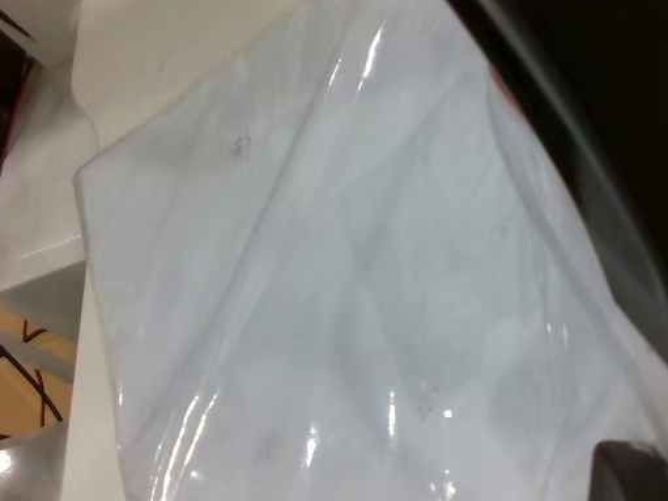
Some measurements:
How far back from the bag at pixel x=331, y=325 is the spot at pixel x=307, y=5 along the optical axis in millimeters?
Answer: Estimated 90 millimetres.
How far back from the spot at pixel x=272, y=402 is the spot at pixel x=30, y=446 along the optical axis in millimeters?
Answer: Estimated 433 millimetres.
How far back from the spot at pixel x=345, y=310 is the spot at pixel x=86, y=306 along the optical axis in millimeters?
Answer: Estimated 86 millimetres.
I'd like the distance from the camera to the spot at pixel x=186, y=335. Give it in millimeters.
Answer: Looks like 300 millimetres.
